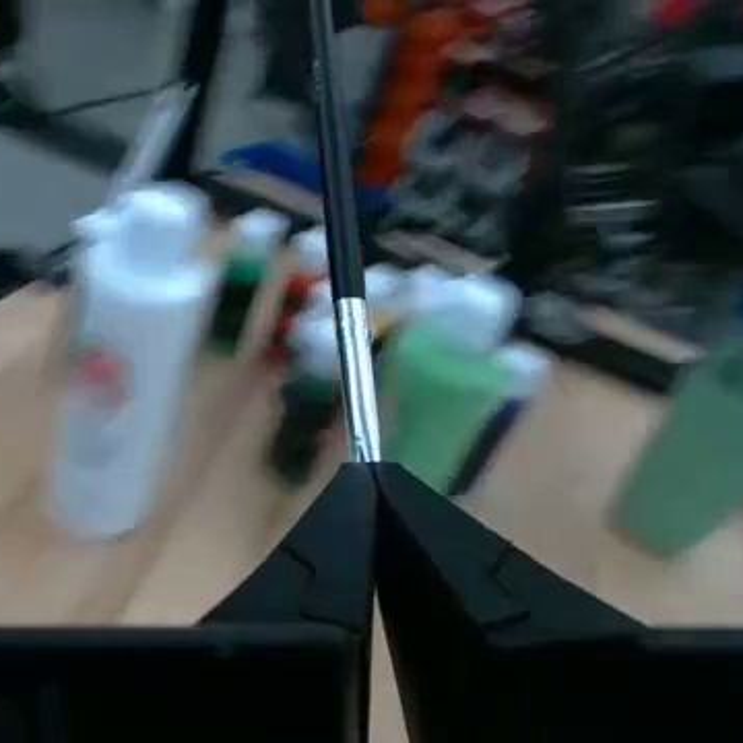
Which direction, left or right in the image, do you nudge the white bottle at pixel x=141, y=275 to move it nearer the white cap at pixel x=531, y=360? Right
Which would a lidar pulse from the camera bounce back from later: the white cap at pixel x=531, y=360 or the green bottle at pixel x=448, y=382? The white cap
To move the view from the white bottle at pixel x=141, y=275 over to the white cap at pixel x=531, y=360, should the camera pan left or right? Right
